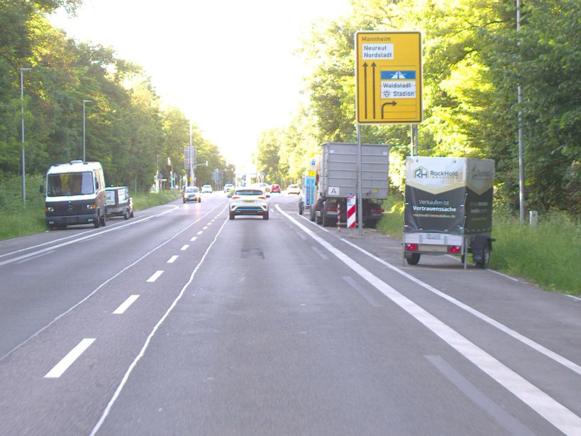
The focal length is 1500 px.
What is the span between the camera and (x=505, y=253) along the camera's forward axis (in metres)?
30.8

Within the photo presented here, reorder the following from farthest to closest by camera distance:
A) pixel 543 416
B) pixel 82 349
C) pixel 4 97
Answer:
pixel 4 97 > pixel 82 349 > pixel 543 416

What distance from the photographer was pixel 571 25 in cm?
4319

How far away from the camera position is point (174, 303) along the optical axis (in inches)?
780

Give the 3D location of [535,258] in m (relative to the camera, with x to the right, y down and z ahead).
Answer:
(4.44, 0.73, 27.25)

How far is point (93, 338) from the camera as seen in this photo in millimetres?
15175

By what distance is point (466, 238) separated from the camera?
28.7 metres

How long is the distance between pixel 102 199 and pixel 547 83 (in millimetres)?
23320

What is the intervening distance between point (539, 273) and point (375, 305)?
24.0 ft

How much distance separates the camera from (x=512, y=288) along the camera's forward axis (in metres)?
24.2

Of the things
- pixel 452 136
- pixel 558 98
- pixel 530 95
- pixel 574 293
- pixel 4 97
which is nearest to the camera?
pixel 574 293

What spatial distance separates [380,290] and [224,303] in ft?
12.1

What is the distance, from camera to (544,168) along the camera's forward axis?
5102 cm

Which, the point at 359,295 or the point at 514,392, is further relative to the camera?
the point at 359,295

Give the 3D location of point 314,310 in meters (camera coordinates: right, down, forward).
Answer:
(0.31, 1.17, 19.16)

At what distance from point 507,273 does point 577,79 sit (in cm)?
1642

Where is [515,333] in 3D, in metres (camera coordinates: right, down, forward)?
(2.44, 1.24, 16.30)

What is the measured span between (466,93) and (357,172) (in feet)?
38.0

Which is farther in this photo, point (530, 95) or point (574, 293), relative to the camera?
point (530, 95)

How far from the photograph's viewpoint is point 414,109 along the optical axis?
47.1 meters

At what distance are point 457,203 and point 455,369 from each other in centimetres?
1610

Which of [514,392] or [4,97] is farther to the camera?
[4,97]

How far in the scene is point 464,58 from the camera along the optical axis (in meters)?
58.6
